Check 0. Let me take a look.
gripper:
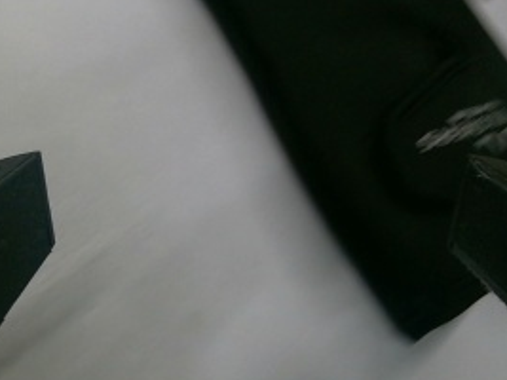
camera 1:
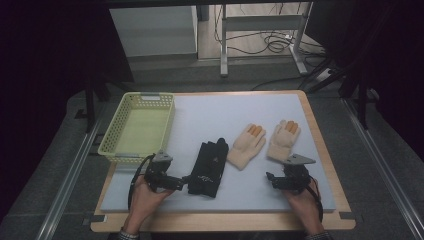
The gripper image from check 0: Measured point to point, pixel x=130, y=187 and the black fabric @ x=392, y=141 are 0.10 m apart.
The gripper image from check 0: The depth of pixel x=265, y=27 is 0.18 m.
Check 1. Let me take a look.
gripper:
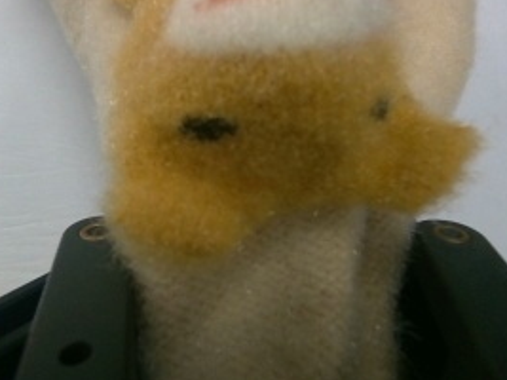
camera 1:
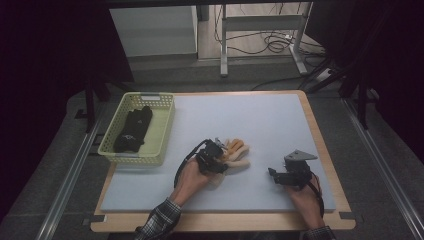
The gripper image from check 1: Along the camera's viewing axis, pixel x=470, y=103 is 0.14 m out.
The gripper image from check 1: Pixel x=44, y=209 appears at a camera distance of 0.12 m.
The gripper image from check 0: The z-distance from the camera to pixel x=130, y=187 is 0.14 m.
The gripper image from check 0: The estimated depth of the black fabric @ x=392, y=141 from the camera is 0.17 m.
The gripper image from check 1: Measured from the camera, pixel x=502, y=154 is 0.14 m away.
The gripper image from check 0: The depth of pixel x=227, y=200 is 0.15 m.
